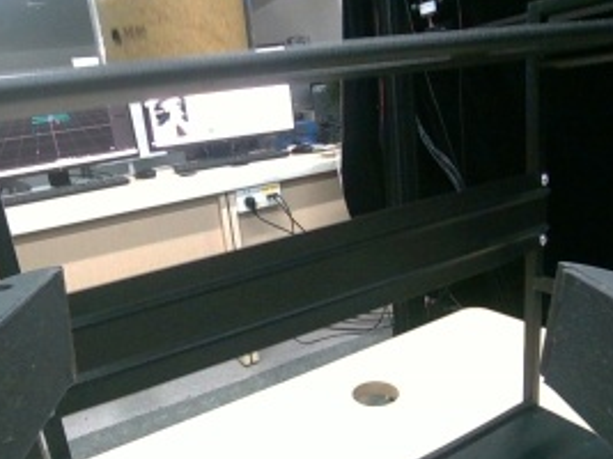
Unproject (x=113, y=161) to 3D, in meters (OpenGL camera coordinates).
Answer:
(-0.716, 0.251, -1.805)

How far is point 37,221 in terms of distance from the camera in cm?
131.7

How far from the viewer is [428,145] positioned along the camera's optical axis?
1.476 metres

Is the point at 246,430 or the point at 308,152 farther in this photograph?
the point at 308,152

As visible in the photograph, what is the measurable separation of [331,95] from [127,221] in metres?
2.486

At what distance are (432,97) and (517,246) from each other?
3.889 feet

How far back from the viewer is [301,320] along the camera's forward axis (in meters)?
0.271

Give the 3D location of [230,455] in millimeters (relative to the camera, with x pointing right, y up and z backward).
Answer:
(-60, -177, -381)

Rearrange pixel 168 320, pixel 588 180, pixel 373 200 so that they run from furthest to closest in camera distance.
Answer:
pixel 373 200 → pixel 588 180 → pixel 168 320

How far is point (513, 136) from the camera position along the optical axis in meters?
1.305

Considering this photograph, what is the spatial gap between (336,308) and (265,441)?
17.7cm

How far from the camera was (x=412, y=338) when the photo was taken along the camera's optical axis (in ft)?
1.790

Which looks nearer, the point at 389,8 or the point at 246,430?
the point at 246,430

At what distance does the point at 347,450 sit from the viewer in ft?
1.242

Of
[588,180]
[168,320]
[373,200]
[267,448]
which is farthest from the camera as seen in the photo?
[373,200]

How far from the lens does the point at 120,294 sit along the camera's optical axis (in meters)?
0.221

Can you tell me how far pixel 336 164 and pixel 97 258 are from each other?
82.4cm

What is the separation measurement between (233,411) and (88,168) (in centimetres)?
157.7

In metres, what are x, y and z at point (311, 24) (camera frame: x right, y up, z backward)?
(0.033, 1.845, -4.545)

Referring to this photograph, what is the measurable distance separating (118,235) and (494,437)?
4.197ft

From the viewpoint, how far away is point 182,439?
0.404 metres

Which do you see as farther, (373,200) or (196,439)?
(373,200)

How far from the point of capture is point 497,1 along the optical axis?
1262mm
